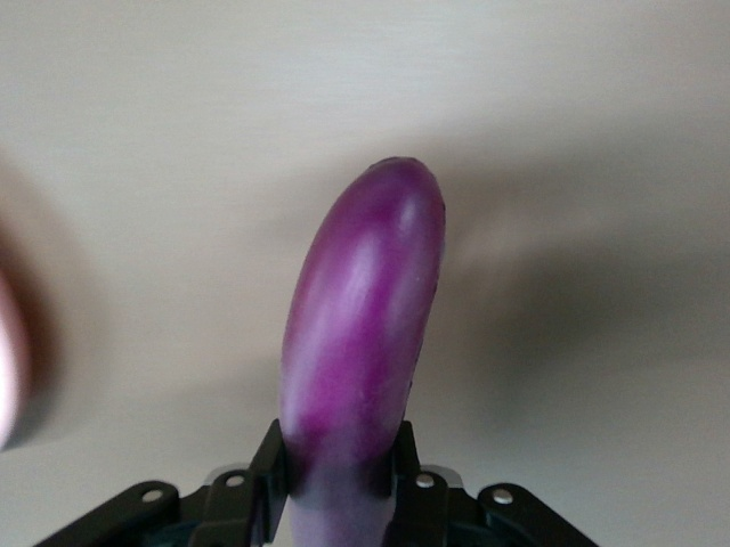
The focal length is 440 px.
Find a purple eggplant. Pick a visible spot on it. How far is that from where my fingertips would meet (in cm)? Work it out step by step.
Where the fingertips would meet: at (340, 445), depth: about 16.4 cm
Purple eggplant: at (368, 278), depth: about 10.8 cm
Ahead = object depth - fingertip depth = 10.8 - 16.4 = -5.6 cm
Right of the fingertips: about 1.0 cm
Down from the fingertips: about -6.2 cm
Total distance = sqrt(ahead^2 + right^2 + down^2) = sqrt((-5.6)^2 + 1.0^2 + (-6.2)^2) = 8.4 cm
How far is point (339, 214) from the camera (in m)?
0.114
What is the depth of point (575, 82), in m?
0.162
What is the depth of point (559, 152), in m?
0.171
